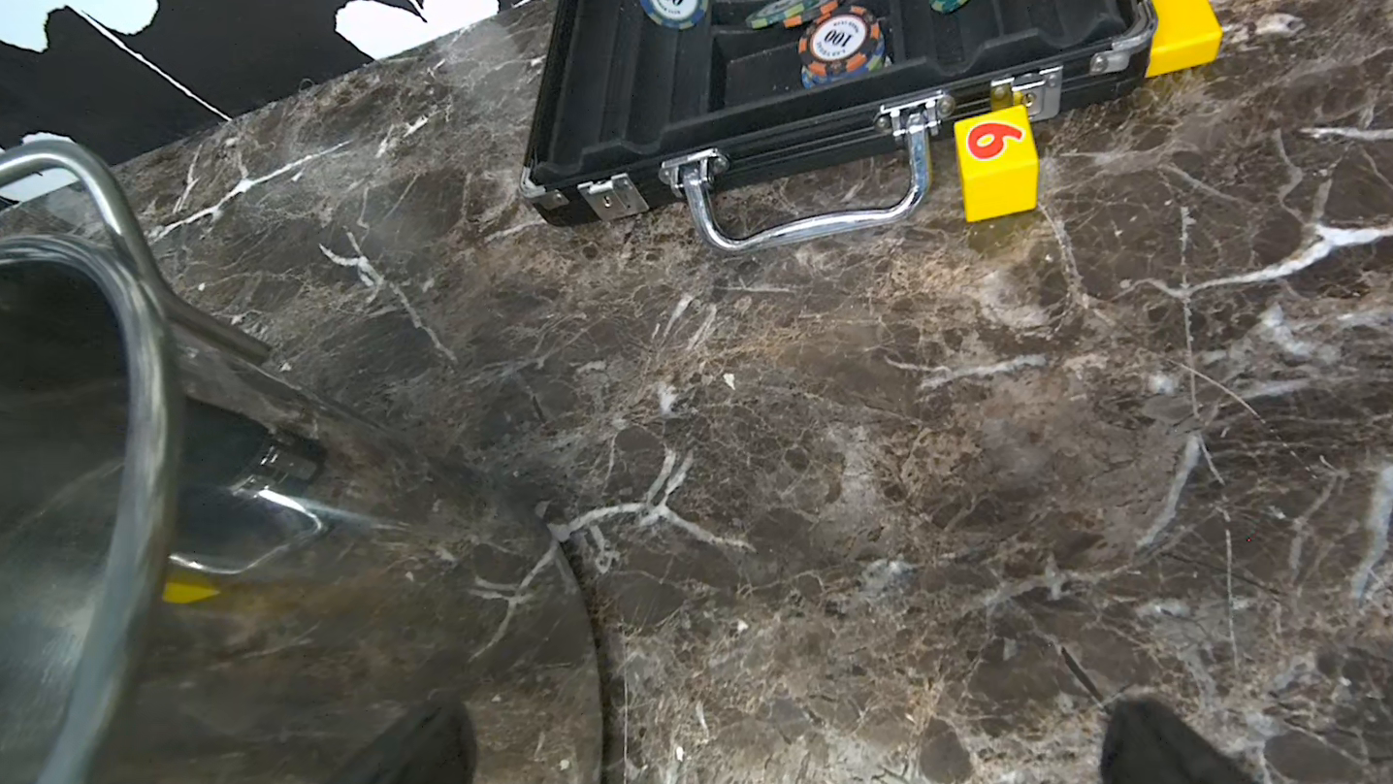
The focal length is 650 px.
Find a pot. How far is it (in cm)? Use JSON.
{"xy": [8, 464], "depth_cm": 21.7}
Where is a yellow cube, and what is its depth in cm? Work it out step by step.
Pixel: (994, 161)
Opposite edges: (960, 167), (1038, 157)
Span in the image = sqrt((1038 - 960)^2 + (167 - 157)^2) = 79 px
Actual span ≈ 2.8 cm
Distance = focal length * actual span / span in the image = 650 * 2.8 / 79 = 23.0 cm
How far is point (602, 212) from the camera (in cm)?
31.9
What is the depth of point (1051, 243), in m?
0.256
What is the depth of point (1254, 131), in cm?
25.5
